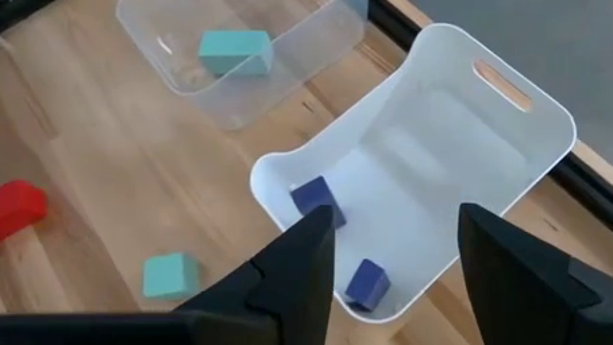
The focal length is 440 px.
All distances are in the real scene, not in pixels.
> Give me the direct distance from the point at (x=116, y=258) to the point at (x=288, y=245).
Somewhere around 13.7 in.
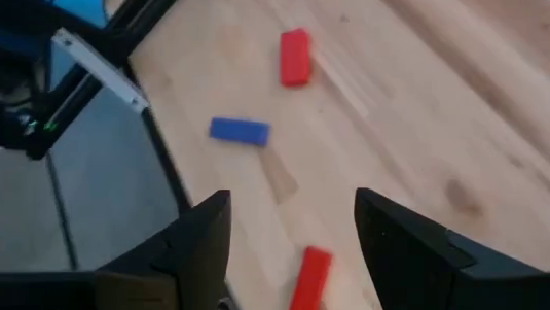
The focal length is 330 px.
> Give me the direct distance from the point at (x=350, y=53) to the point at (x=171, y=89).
Somewhere around 10.2 in.
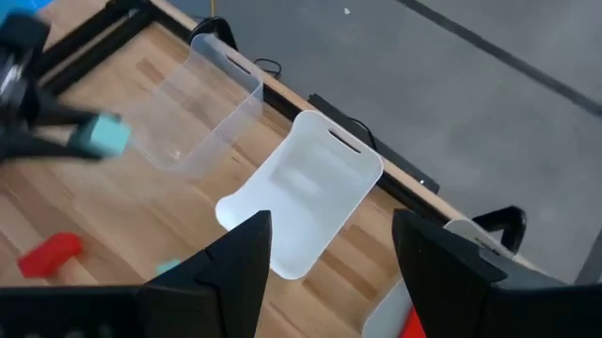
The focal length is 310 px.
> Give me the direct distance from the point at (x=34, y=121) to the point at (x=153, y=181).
Somewhere around 8.0 in.
